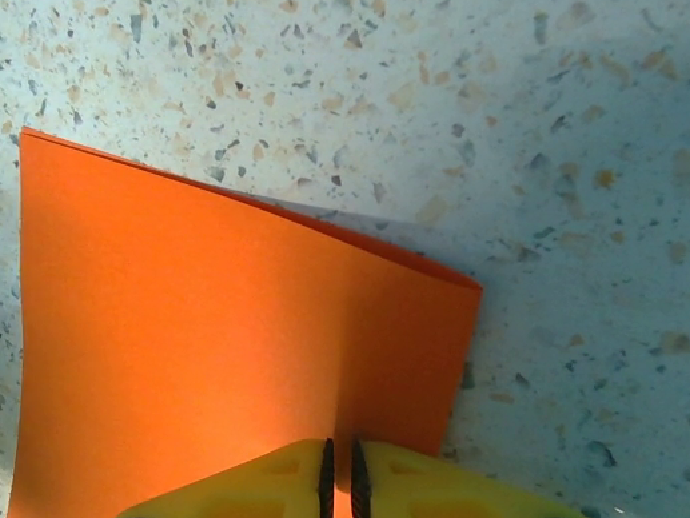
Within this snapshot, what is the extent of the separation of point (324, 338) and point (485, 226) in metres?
0.032

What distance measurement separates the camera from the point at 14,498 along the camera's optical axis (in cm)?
13.8

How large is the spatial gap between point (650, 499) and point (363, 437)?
0.044 metres

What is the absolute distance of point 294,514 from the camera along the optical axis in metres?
0.063

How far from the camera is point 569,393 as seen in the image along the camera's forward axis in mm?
76

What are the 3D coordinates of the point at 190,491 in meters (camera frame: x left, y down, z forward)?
(0.021, 0.031, 0.069)

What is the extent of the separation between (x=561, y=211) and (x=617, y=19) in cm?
2.4

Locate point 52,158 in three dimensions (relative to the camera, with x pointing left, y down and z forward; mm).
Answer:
(59, -20, 104)

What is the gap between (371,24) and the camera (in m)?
0.075

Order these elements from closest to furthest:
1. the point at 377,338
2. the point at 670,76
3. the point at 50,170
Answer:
the point at 670,76
the point at 377,338
the point at 50,170

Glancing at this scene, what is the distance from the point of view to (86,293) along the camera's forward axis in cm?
10.8

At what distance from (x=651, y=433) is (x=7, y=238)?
0.130m

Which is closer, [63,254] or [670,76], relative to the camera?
[670,76]

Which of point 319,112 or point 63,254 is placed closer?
point 319,112

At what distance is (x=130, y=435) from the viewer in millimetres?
113

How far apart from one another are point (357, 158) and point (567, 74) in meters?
0.031

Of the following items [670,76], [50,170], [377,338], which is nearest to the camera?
[670,76]

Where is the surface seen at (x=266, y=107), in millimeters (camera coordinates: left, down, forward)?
(13, -24, 84)

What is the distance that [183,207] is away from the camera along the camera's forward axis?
0.094 m

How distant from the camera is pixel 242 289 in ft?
0.302

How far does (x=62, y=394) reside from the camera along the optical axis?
0.393ft

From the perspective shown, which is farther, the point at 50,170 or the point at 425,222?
the point at 50,170

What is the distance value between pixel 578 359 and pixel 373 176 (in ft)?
0.131
